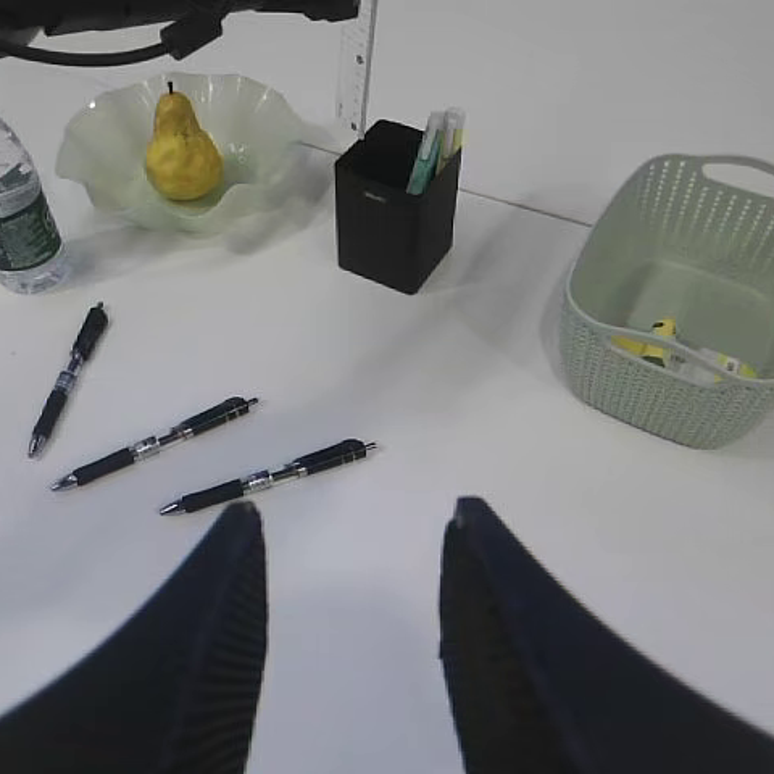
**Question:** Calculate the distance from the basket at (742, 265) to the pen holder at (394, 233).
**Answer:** I'd say 10.9 inches.

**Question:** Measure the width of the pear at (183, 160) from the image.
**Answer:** It's about 2.2 inches across.

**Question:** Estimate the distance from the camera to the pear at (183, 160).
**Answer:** The pear at (183, 160) sits about 27.1 inches away.

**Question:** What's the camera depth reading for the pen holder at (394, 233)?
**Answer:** 23.7 inches from the camera.

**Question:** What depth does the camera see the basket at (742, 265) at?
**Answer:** About 24.7 inches.

